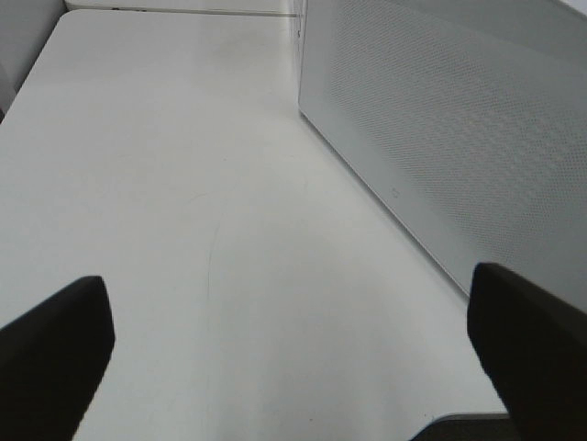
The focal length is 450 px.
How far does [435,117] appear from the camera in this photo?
0.349 metres

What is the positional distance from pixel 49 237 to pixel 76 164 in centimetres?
9.3

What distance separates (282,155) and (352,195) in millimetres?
93

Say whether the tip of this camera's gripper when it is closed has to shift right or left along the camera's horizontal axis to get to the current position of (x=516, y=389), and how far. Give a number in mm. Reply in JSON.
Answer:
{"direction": "right", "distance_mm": 50}

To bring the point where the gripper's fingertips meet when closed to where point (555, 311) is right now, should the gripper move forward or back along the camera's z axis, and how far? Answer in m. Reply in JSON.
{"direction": "back", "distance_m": 0.029}

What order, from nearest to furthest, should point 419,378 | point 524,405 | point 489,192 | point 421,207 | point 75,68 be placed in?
point 524,405, point 489,192, point 419,378, point 421,207, point 75,68

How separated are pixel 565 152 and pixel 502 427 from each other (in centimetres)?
20.9

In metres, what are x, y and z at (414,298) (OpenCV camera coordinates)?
(0.108, 0.086, 0.402)

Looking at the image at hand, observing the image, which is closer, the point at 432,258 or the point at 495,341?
the point at 495,341

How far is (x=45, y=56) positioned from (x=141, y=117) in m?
0.185

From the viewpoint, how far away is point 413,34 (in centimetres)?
33.9

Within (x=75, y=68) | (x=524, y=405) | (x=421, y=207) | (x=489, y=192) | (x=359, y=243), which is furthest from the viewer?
(x=75, y=68)

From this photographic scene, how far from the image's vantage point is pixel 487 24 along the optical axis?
11.08 inches

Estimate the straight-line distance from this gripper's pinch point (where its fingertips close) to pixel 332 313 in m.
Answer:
0.277

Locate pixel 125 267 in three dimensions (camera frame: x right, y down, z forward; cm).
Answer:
(-14.8, 6.0, 40.6)

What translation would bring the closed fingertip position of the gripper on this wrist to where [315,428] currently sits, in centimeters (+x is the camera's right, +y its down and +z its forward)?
(1.8, 13.3, 20.9)

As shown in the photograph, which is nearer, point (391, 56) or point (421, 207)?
point (391, 56)

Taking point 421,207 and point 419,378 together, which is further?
point 421,207

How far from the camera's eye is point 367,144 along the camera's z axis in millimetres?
443

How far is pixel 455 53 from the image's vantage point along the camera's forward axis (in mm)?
311

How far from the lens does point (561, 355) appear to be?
0.281 ft

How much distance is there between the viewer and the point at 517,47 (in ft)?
0.883

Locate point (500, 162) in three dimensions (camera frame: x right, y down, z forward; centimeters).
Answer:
(14.1, -2.6, 30.9)

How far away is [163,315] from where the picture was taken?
0.379 meters

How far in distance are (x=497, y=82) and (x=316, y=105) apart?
0.237 meters

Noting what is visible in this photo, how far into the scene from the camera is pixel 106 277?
1.310 feet

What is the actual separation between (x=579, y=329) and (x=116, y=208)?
428mm
